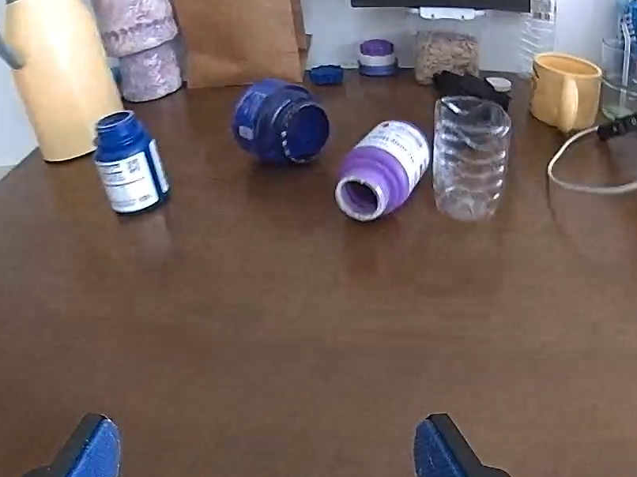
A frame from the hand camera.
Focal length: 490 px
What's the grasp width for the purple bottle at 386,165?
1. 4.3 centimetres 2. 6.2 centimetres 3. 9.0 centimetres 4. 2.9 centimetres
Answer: 2
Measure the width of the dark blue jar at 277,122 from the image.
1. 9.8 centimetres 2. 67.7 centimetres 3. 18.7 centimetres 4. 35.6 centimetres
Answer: 1
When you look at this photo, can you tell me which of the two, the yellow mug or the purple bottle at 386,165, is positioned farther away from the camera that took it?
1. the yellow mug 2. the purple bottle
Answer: 1
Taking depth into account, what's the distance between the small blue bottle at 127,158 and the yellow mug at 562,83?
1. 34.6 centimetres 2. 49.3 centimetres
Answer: 2
